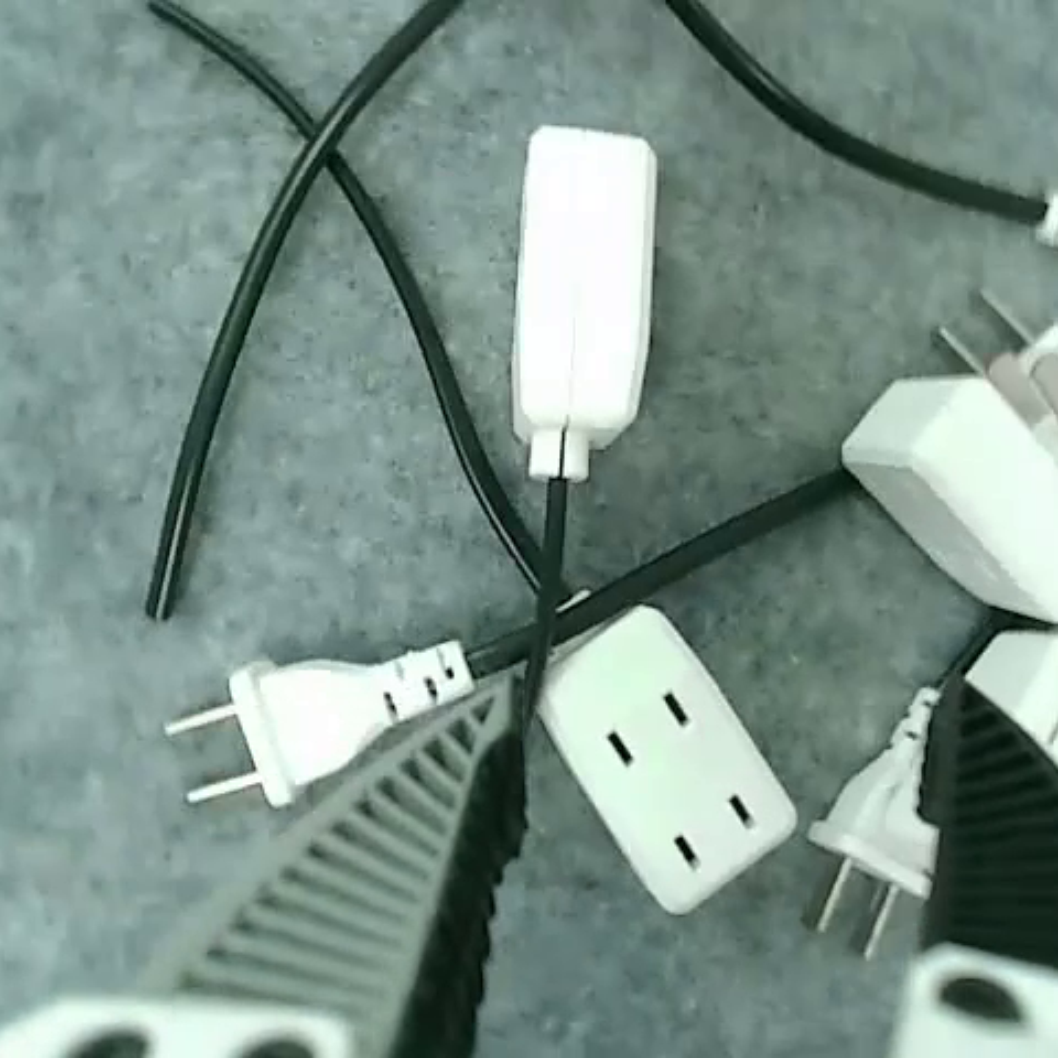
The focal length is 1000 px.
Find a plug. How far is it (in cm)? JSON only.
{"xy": [646, 732], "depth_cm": 15.9}
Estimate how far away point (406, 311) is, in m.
0.16
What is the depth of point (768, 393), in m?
0.17
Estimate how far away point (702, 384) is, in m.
0.17
